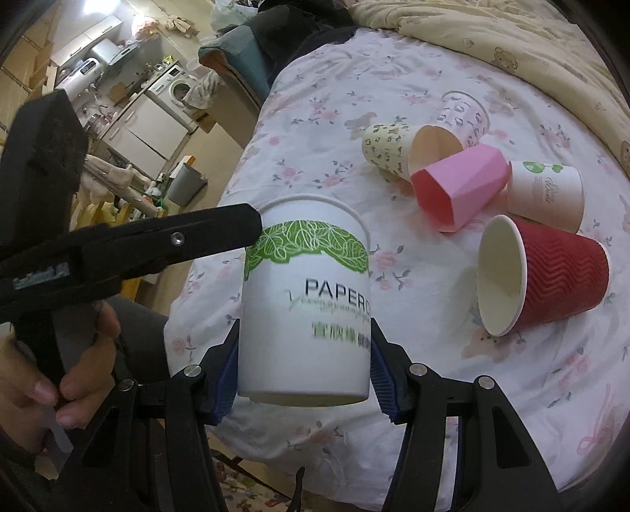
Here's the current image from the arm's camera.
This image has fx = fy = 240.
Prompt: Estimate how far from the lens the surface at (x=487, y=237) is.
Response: 15.5 cm.

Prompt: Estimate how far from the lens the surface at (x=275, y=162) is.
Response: 35.2 cm.

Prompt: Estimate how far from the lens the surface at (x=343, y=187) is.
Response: 28.5 cm.

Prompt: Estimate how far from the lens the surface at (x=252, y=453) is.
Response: 19.2 cm.

